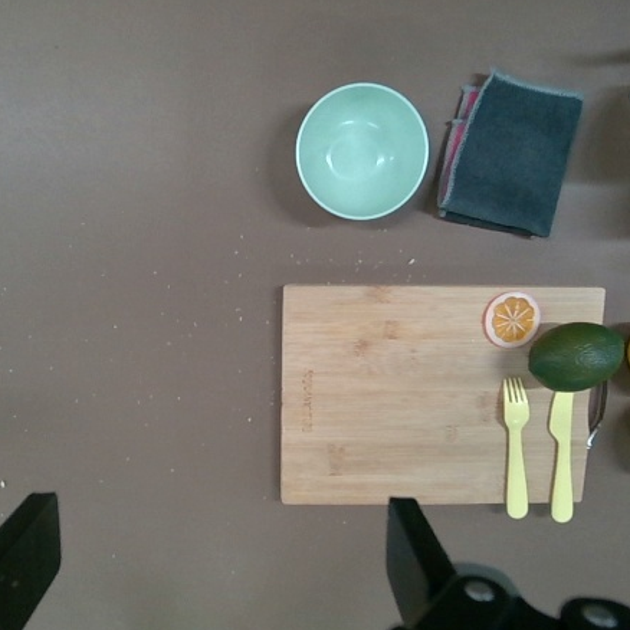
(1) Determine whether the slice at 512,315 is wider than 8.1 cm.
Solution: no
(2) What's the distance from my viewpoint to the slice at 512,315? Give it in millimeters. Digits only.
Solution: 560
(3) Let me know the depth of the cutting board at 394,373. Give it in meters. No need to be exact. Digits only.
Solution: 0.57
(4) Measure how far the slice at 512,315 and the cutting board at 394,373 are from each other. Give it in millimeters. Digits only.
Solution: 132
